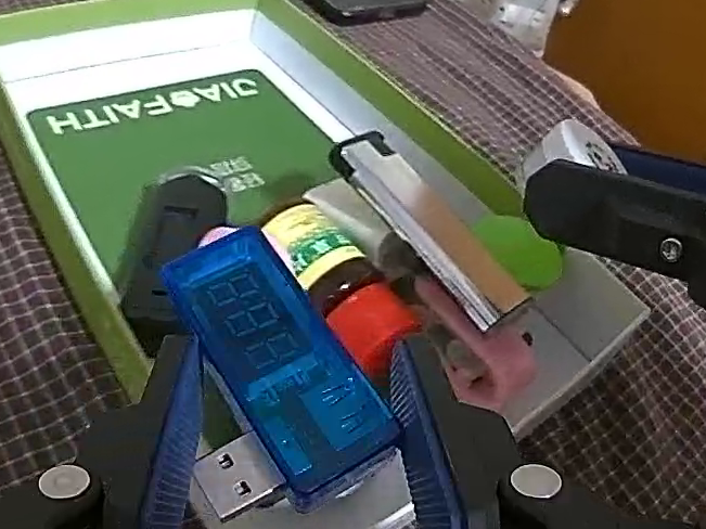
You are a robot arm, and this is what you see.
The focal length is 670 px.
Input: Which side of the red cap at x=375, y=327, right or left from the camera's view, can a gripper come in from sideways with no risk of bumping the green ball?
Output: left
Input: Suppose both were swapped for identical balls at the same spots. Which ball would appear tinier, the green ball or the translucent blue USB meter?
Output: the green ball
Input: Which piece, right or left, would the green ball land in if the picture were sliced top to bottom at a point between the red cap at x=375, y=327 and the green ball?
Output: right
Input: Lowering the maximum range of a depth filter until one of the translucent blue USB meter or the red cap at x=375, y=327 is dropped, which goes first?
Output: the red cap
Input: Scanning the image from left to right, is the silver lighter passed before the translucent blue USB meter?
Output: no
